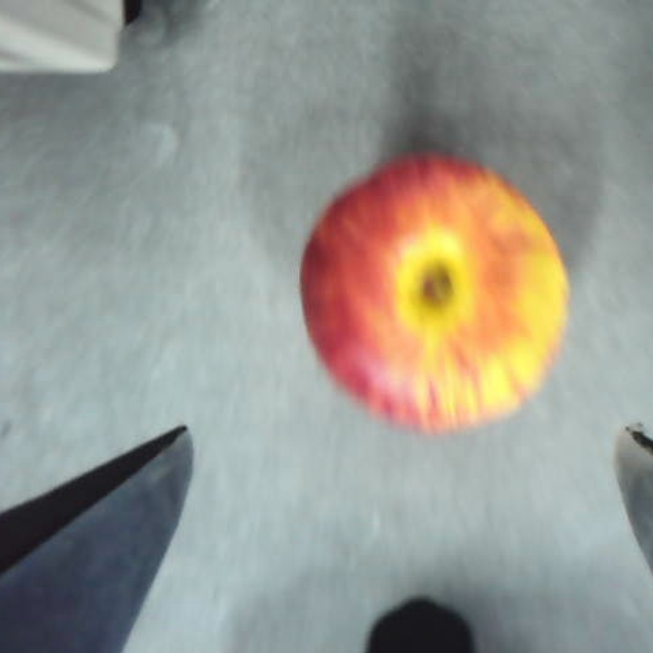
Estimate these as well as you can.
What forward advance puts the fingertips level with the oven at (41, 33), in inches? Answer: 2.6 inches along the approach axis.
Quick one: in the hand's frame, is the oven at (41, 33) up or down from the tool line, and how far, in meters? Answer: In the gripper frame, the vertical correction needed to align with the oven at (41, 33) is 0.086 meters up.
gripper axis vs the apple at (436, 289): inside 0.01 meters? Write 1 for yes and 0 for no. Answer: 0
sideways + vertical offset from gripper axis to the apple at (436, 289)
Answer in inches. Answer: The gripper should go 0.2 inches right and 1.0 inches up.
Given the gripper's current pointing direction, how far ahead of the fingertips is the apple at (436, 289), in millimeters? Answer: 32 millimeters or so.
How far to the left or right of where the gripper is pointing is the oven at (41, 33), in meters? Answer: Close to 0.099 meters left.
